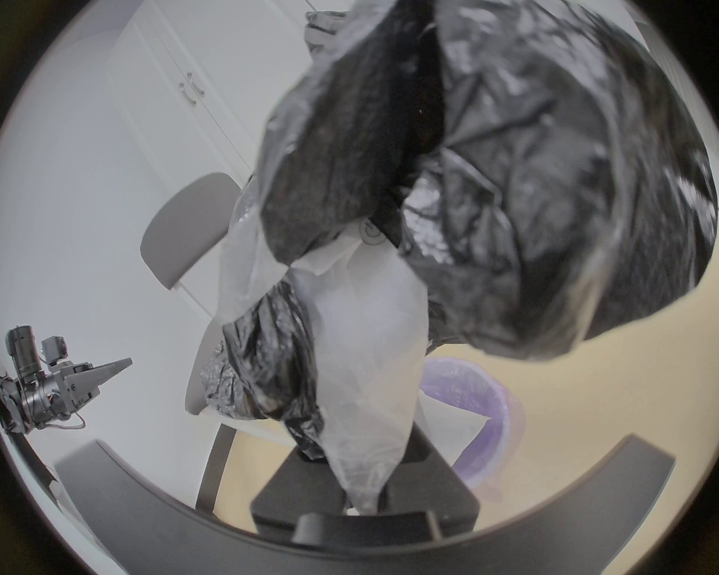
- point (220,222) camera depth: 48.7 cm
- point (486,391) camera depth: 25.3 cm
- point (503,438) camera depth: 18.7 cm
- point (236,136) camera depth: 40.6 cm
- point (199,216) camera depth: 45.2 cm
